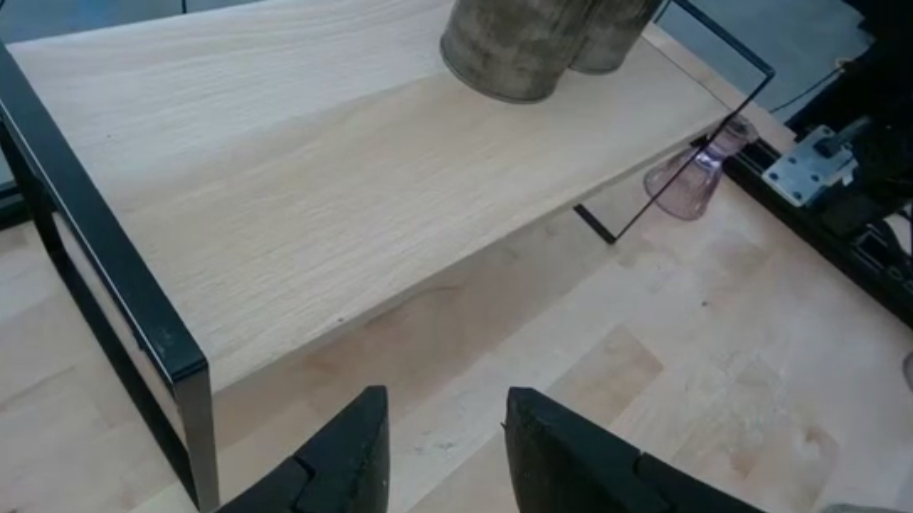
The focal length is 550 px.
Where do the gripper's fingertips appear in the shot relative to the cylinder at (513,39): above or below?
In the shot, the gripper's fingertips are below the cylinder at (513,39).
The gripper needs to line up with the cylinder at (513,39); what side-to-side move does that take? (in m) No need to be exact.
0.05 meters to the right, approximately.
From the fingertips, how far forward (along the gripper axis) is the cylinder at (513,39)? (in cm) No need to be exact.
Roughly 22 centimeters ahead of the tips.
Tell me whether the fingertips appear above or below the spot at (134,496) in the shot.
In the shot, the fingertips are above the spot at (134,496).
